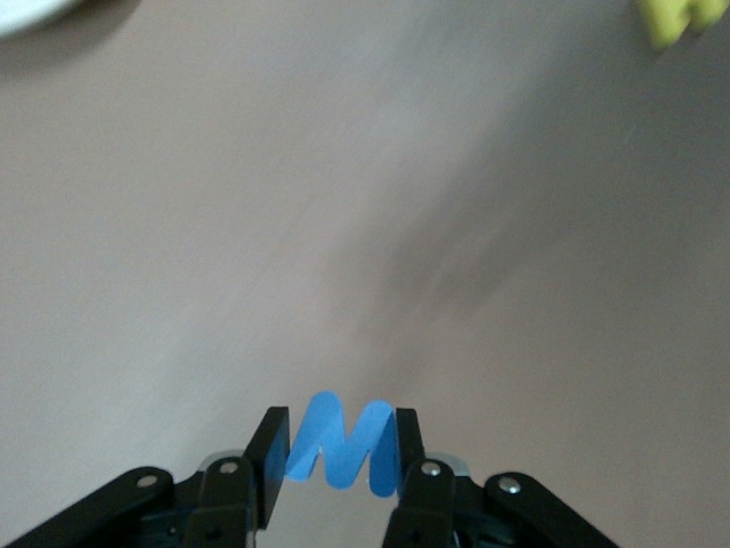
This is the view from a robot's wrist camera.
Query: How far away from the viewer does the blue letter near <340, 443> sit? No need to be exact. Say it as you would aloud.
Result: fifteen centimetres
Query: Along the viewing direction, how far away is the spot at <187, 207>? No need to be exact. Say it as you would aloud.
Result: twenty-two centimetres
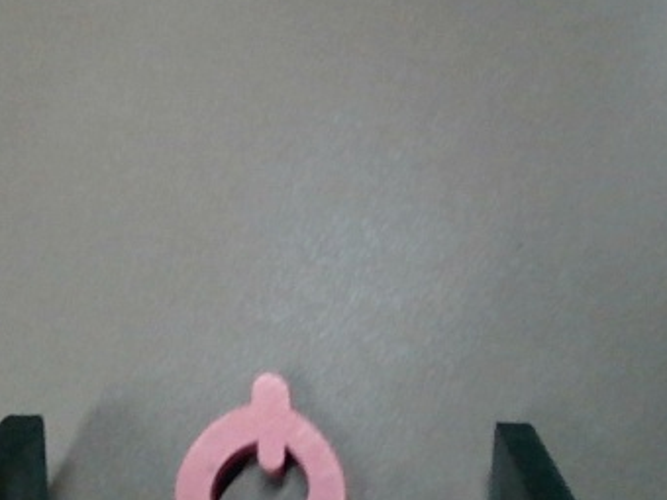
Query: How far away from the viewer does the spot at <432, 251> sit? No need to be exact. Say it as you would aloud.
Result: eighteen centimetres
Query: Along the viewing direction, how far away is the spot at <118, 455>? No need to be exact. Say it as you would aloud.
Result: sixteen centimetres
